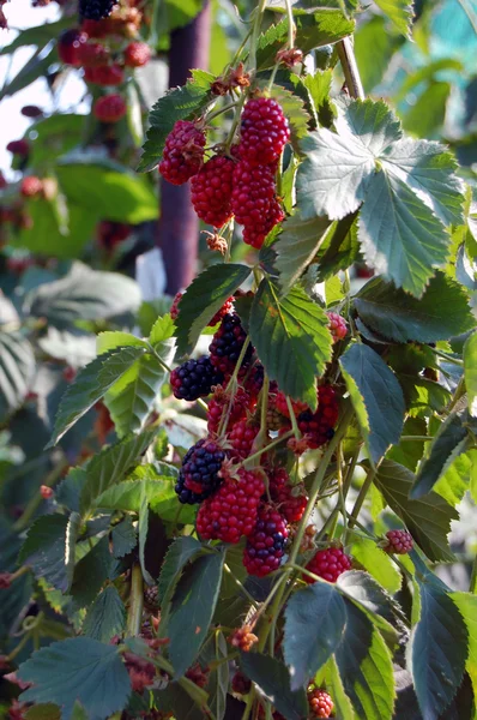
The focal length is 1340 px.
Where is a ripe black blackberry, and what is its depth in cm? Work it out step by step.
Location: (200, 472)
Edges: (187, 503), (212, 441)
Apparent span = √((212 − 187)² + (503 − 441)²) = 67 px
Actual span ≈ 2.5 cm
Distance = focal length × actual span ÷ apparent span = 1340 × 2.5 ÷ 67 = 50.0 cm
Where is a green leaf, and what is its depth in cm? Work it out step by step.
Location: (290, 340)
Edges: (266, 280), (313, 408)
Apparent span = √((313 − 266)² + (408 − 280)²) = 136 px
Actual span ≈ 5.0 cm
Distance = focal length × actual span ÷ apparent span = 1340 × 5.0 ÷ 136 = 49.3 cm
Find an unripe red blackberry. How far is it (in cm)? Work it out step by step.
Location: (213, 191)
Edges: (211, 225), (217, 155)
Apparent span = √((217 − 211)² + (225 − 155)²) = 70 px
Actual span ≈ 2.7 cm
Distance = focal length × actual span ÷ apparent span = 1340 × 2.7 ÷ 70 = 51.7 cm
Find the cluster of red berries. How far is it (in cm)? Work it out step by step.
Location: (233, 171)
Edges: (245, 241), (246, 103)
Apparent span = √((246 − 245)² + (241 − 103)²) = 138 px
Actual span ≈ 5.1 cm
Distance = focal length × actual span ÷ apparent span = 1340 × 5.1 ÷ 138 = 49.5 cm
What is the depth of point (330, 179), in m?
0.475
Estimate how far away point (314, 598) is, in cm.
47.4
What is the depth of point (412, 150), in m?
0.508
